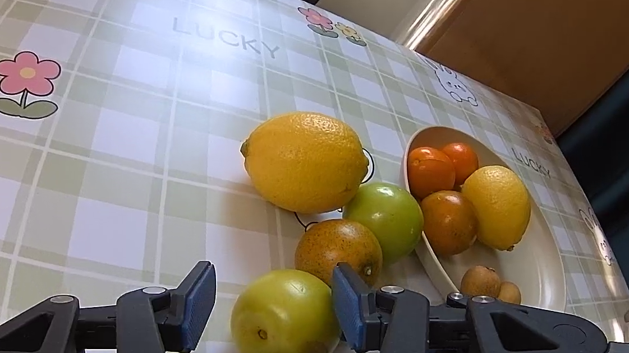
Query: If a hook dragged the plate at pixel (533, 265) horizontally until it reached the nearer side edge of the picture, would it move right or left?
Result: Right.
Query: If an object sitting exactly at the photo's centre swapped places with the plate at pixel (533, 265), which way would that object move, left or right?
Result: Right.
